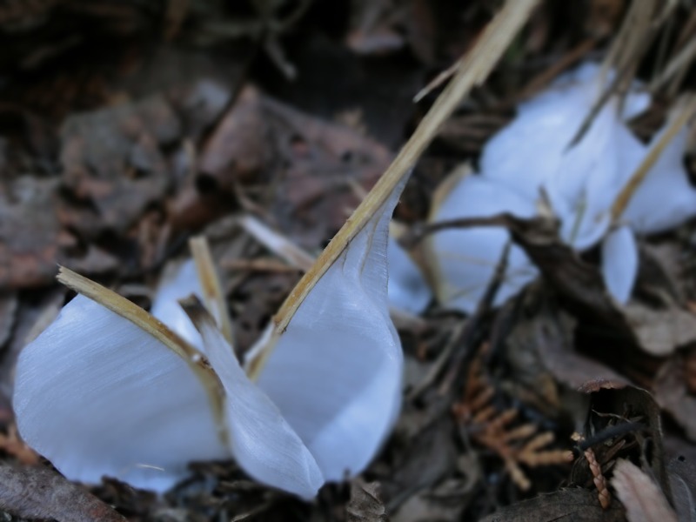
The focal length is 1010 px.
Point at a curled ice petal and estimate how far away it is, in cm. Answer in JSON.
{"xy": [341, 358], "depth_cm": 20.1}
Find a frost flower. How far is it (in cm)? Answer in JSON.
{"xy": [207, 393], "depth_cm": 20.1}
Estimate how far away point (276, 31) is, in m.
0.306
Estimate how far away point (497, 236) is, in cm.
25.2
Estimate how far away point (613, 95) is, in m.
0.268
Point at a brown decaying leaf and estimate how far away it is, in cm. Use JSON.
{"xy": [291, 167], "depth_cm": 29.0}
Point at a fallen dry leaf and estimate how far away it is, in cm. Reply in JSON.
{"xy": [116, 163], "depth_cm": 28.2}
